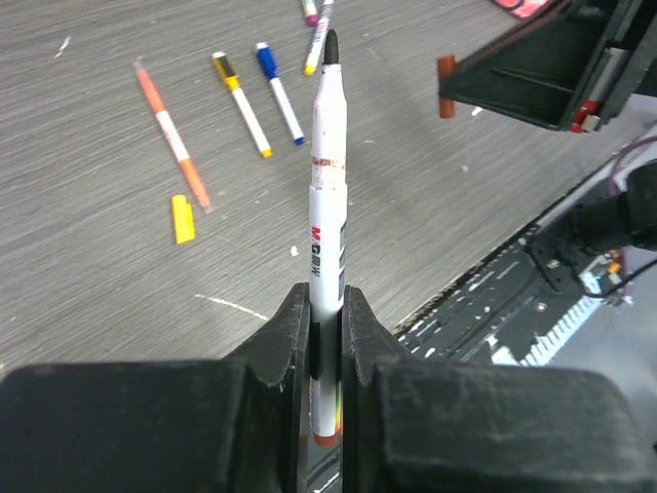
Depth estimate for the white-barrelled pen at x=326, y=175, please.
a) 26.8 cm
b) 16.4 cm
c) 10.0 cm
c)
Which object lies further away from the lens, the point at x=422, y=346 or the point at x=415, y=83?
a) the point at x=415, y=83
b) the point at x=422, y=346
a)
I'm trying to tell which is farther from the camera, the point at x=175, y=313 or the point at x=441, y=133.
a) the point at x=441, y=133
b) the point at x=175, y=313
a)
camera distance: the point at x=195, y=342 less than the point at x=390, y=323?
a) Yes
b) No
a)
